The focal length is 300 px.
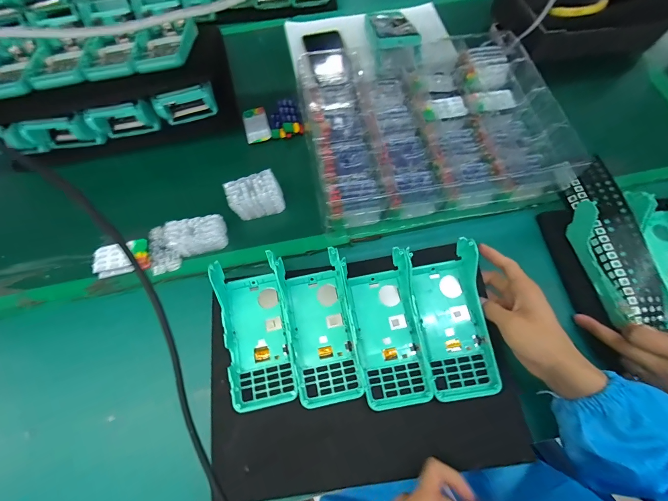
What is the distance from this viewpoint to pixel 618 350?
348mm

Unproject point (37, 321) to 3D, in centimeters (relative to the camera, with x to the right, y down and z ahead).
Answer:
(-37.7, 9.1, 38.1)

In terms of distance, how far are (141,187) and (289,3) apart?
478mm

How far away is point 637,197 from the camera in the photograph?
388 mm

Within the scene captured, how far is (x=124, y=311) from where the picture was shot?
0.403 m

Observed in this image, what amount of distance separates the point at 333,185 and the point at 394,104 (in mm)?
176

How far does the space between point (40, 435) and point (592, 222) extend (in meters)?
0.730

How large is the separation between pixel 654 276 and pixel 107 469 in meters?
0.706

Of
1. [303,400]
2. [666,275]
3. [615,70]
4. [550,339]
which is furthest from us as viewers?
[615,70]

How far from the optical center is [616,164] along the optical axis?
0.653m

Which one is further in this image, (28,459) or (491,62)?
(491,62)

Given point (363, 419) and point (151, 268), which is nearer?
point (363, 419)

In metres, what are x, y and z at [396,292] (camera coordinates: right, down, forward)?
(0.079, 0.054, 0.384)

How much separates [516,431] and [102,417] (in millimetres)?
494

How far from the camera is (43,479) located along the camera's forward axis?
0.342 metres

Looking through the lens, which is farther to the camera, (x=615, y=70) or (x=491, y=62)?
(x=615, y=70)

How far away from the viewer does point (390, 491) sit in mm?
398

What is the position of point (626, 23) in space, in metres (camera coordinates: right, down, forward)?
(0.546, -0.424, 0.566)

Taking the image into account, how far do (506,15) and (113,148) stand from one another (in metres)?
0.734

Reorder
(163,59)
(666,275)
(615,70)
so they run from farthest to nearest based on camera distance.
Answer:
(615,70)
(163,59)
(666,275)

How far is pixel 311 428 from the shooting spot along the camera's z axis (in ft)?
1.152

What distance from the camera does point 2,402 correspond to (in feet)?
1.195

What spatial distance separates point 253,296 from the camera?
393 millimetres
